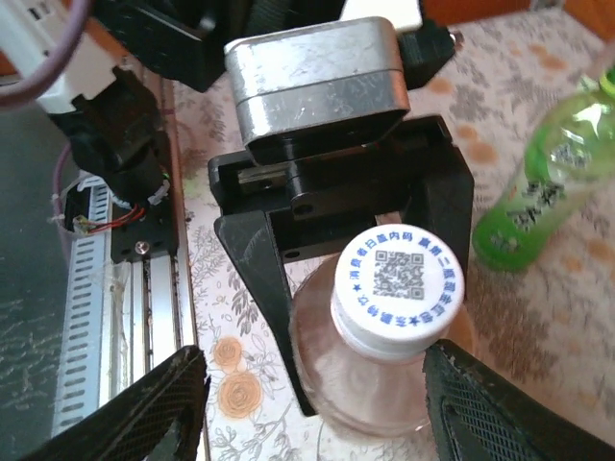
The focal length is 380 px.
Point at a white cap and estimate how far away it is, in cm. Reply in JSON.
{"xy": [398, 290], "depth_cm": 8.1}
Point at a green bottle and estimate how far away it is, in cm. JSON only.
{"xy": [569, 160], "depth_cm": 26.0}
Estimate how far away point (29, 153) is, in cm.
50.9
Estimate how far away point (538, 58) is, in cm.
59.8
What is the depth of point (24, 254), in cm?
41.8
